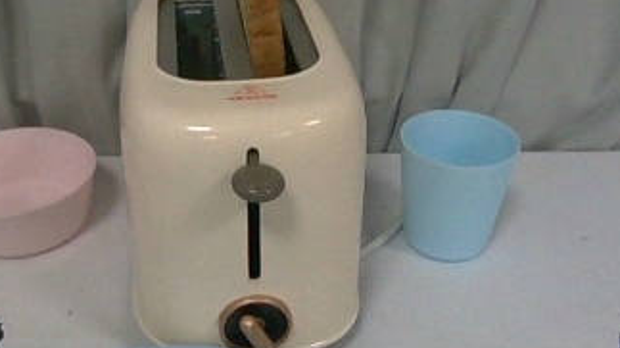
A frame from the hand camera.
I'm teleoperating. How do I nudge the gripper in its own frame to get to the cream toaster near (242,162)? right: 0.2 centimeters, down: 11.8 centimeters and forward: 23.5 centimeters
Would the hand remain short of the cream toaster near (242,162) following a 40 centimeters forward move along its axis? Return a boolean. false
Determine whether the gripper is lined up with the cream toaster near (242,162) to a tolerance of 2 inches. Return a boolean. false
